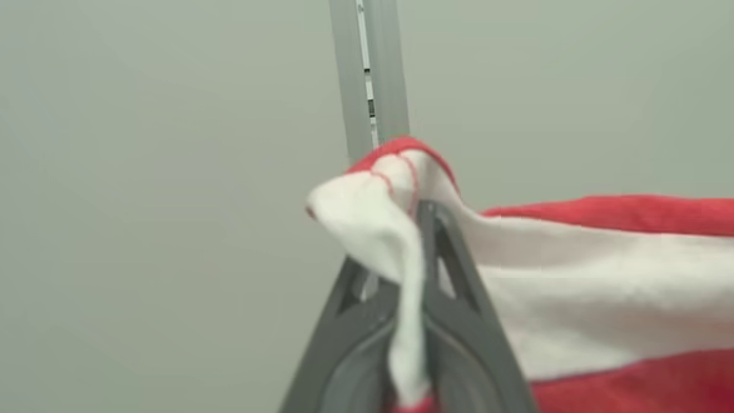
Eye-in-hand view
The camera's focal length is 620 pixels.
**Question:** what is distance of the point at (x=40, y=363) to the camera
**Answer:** 23.6 inches

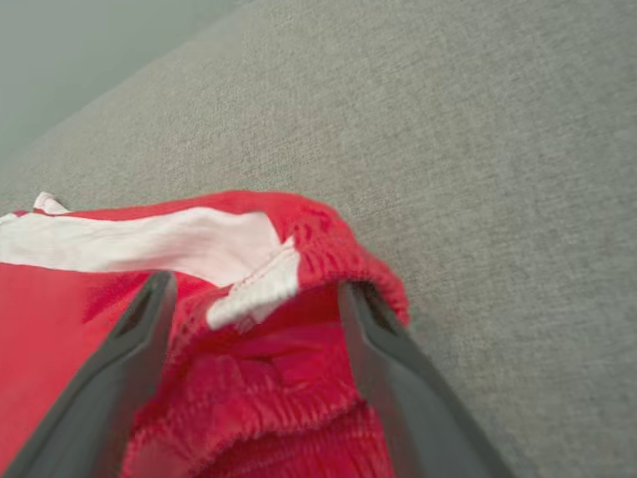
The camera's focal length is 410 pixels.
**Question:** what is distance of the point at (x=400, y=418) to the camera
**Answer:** 2.8 inches

